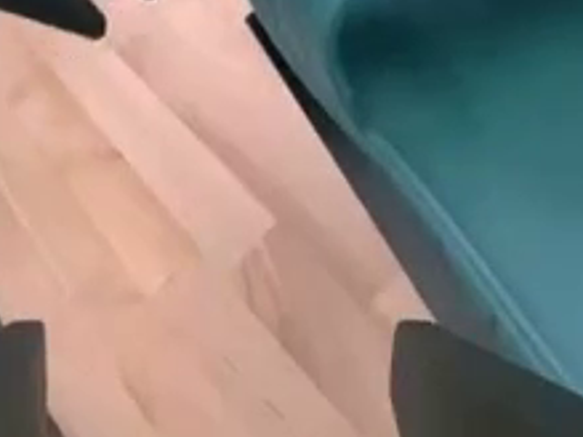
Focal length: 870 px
- camera proximity the spot at pixel <227, 307> vs the spot at pixel <517, 371>: the spot at pixel <517, 371>
- the spot at pixel <203, 121> depth estimate: 56.0 cm
- further back: the spot at pixel <544, 89> or the spot at pixel <363, 395>: the spot at pixel <363, 395>
